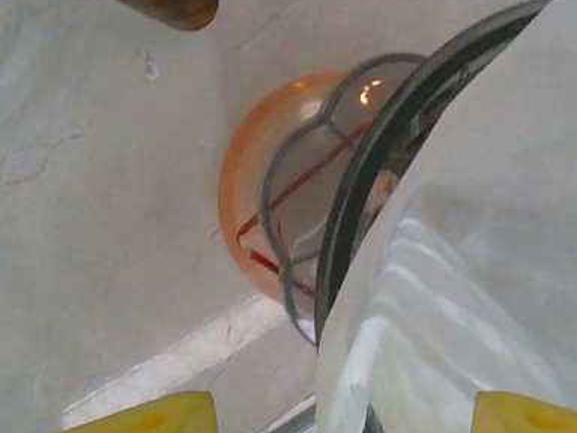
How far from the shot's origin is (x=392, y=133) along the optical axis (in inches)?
3.70

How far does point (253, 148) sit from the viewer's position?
9.89 inches

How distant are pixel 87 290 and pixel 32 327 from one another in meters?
0.025

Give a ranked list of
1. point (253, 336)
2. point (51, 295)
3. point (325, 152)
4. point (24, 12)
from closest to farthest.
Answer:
point (325, 152), point (24, 12), point (51, 295), point (253, 336)

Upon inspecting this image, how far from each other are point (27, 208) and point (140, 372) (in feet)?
0.269

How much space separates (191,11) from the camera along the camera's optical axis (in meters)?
0.190

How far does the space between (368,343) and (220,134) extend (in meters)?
0.175

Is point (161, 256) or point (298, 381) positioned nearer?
point (161, 256)

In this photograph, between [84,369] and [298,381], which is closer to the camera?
[84,369]

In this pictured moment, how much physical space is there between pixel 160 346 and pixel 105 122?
9.6 cm

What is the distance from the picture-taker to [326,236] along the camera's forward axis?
9.7 centimetres

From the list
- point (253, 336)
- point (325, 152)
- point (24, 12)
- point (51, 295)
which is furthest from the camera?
point (253, 336)

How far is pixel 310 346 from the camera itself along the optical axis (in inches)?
10.83

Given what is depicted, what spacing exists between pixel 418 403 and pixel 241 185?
17.2 centimetres

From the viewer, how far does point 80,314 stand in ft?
0.815

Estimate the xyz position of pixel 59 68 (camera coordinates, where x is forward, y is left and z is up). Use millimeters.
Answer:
(230, 87, 57)

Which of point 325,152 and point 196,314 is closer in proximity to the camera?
point 325,152

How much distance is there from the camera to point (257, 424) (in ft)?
0.904

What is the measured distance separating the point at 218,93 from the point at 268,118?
0.023m

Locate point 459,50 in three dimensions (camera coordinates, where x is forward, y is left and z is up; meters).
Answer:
(0.095, -0.028, 0.028)

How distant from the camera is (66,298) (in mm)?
246

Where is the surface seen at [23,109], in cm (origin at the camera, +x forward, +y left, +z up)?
(23.0, 10.0, 4.1)

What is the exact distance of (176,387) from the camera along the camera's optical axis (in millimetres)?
263
